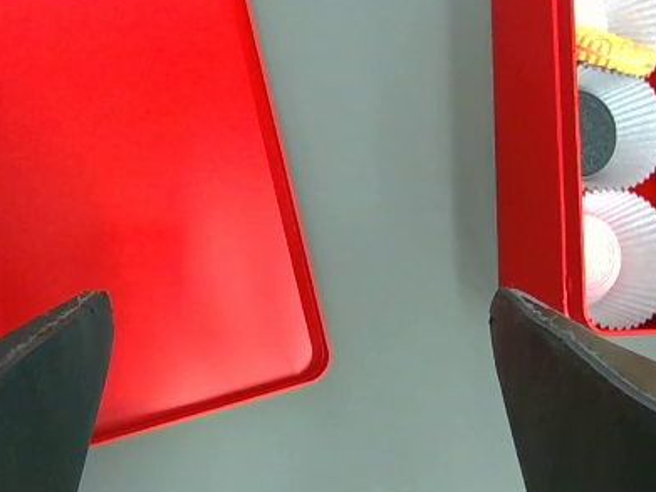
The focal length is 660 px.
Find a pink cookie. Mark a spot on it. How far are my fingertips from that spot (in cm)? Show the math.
Where the fingertips would meet: pixel (299, 307), depth ≈ 14.9 cm
Pink cookie: pixel (598, 237), depth ≈ 34.4 cm
Ahead = object depth - fingertip depth = 34.4 - 14.9 = 19.5 cm
Right of the fingertips ≈ 15.9 cm
Down from the fingertips ≈ -1.1 cm
Distance = sqrt(ahead^2 + right^2 + down^2) = sqrt(19.5^2 + 15.9^2 + (-1.1)^2) = 25.2 cm
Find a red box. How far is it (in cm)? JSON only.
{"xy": [534, 62], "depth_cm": 31.6}
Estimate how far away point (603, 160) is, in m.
0.344
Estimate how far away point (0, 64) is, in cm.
29.3
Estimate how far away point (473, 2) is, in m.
0.351
